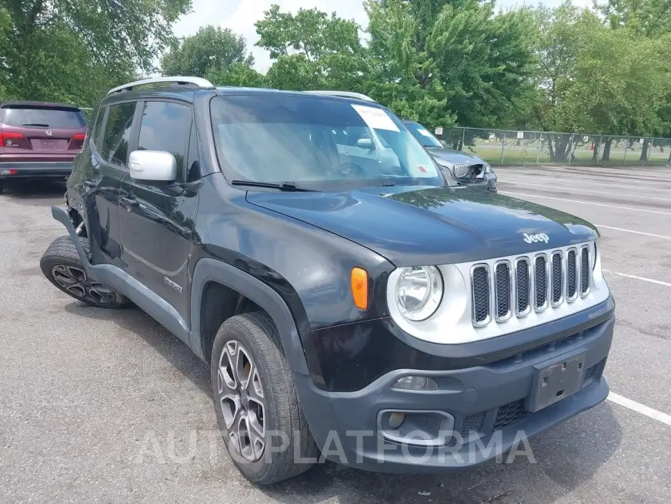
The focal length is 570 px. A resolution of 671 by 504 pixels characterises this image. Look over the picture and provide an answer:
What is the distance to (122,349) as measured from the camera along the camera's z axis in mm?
4135

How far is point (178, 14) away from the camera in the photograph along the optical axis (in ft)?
72.1

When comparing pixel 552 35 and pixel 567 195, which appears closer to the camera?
pixel 567 195

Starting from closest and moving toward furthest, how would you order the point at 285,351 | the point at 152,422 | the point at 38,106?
the point at 285,351
the point at 152,422
the point at 38,106

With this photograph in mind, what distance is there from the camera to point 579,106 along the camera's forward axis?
33.6 meters

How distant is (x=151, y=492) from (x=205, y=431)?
0.54 m

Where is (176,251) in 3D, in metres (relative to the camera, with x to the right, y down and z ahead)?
(-0.87, 0.00, 3.09)

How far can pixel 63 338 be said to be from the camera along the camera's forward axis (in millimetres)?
4315

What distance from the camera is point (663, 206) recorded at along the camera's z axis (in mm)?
13544

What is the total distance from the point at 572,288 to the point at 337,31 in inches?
1157

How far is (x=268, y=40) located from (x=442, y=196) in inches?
1514

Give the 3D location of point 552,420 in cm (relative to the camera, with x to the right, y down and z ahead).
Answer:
(95, 74, 248)

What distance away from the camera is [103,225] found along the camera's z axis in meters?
4.12

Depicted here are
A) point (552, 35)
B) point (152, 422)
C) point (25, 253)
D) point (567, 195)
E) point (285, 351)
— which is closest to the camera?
point (285, 351)

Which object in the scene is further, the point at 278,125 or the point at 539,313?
the point at 278,125

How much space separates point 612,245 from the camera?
8440mm

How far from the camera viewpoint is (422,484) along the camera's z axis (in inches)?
105

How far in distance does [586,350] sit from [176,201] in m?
2.20

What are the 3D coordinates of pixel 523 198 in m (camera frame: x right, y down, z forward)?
(4.55, -1.29, 13.72)

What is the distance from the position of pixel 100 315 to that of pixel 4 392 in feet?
4.73

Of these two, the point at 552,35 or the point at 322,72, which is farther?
the point at 552,35

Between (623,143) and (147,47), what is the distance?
2744 centimetres

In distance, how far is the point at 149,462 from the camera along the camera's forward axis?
2786 millimetres
